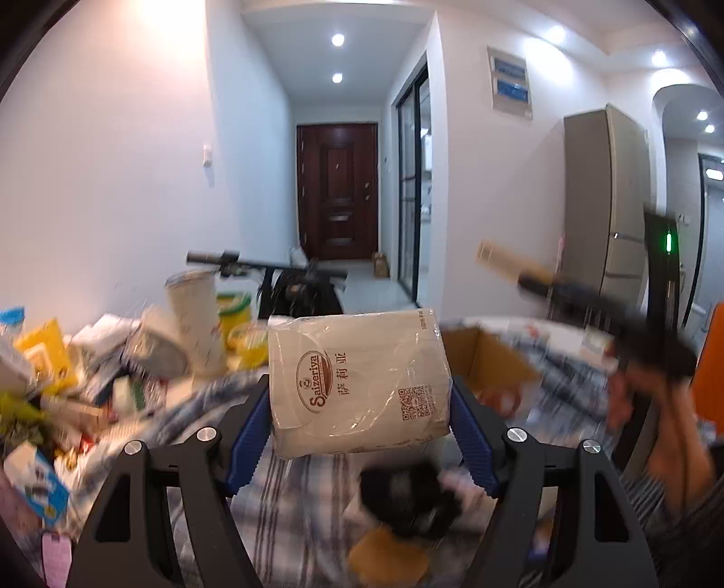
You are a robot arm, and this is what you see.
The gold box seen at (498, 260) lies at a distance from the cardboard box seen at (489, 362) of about 16.0 centimeters.
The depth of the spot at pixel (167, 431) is 25.7 centimeters.
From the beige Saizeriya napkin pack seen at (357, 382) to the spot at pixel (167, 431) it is 31.1 centimeters.
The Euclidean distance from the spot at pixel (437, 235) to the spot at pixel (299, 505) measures 168.6 centimeters.
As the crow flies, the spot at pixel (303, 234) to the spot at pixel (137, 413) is 393.4 centimeters.
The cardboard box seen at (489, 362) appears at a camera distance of 34.3 centimeters.
